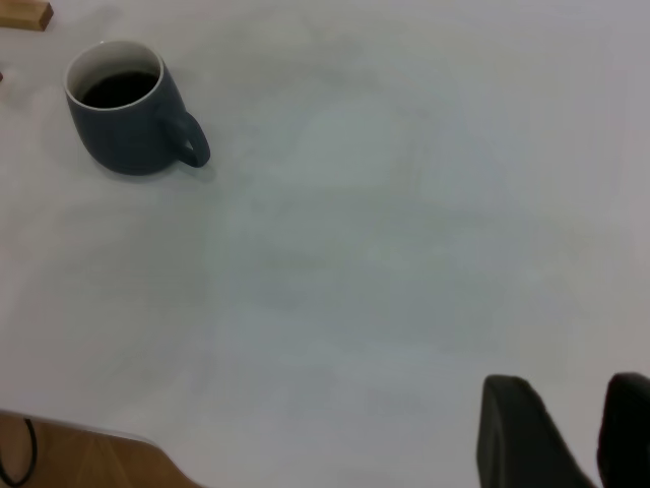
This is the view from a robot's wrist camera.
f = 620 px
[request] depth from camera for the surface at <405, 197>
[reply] 57.0 centimeters
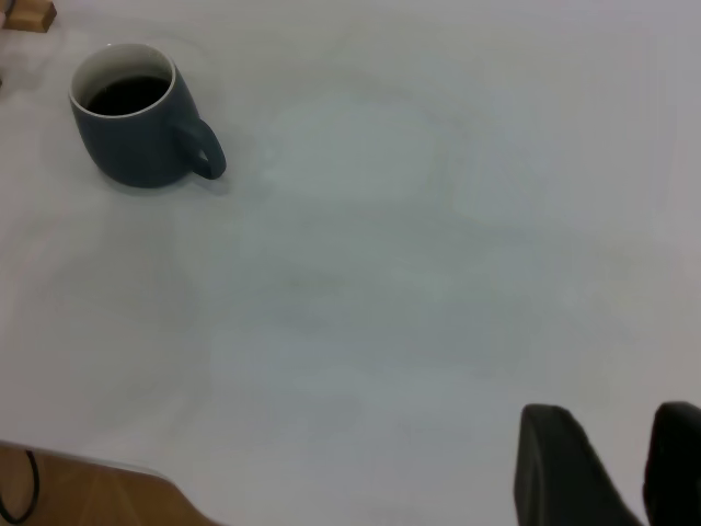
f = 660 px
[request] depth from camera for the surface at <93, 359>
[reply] 49.6 centimeters
